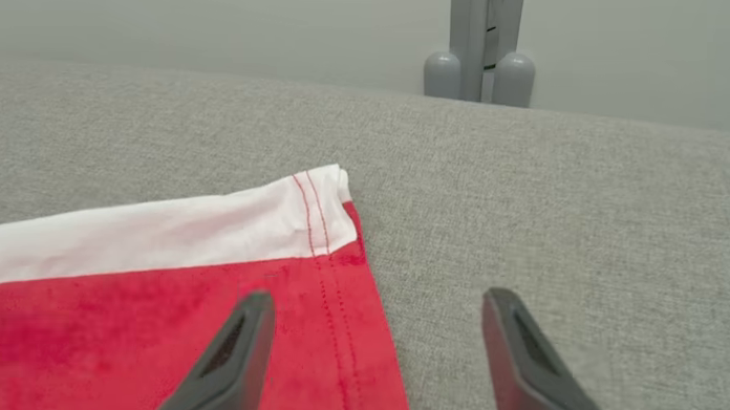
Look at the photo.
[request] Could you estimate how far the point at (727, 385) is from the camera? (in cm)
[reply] ~14.7 cm
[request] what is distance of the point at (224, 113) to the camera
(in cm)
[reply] ~27.2 cm
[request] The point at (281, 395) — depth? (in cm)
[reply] ~14.3 cm
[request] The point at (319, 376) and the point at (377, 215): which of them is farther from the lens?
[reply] the point at (377, 215)
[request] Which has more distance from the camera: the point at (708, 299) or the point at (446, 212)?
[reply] the point at (446, 212)
